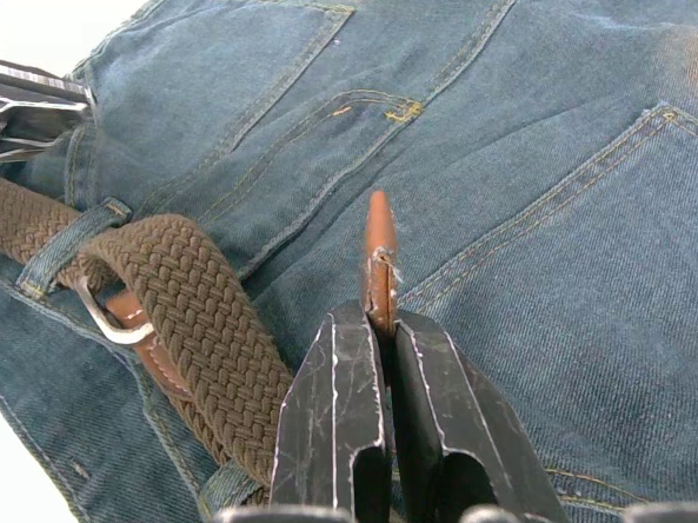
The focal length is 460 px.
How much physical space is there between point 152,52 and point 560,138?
25.1 centimetres

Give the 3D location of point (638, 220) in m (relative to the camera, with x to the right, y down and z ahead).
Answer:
(0.115, -0.016, 0.184)

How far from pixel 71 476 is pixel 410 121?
20.5cm

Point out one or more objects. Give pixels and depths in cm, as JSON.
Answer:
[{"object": "silver buckle", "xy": [104, 320], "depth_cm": 16.8}, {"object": "braided brown belt", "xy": [193, 303], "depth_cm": 14.8}]

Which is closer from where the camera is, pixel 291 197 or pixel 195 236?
pixel 195 236

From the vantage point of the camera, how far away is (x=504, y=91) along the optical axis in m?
0.23

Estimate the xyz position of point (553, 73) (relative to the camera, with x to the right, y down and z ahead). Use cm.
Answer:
(10.0, -9.1, 22.6)

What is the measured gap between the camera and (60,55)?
32.3 centimetres

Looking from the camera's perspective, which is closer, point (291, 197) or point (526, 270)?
point (526, 270)

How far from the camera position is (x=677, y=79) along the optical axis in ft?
0.70

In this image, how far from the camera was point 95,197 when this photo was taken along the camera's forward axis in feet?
0.74

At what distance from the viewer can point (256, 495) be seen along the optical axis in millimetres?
134

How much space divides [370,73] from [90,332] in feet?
0.60

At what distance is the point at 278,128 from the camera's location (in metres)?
0.24

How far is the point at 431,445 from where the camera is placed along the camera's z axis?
6.1 centimetres

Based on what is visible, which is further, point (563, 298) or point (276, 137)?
point (276, 137)

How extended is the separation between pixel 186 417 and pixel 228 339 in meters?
0.03

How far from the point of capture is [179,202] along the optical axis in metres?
0.22
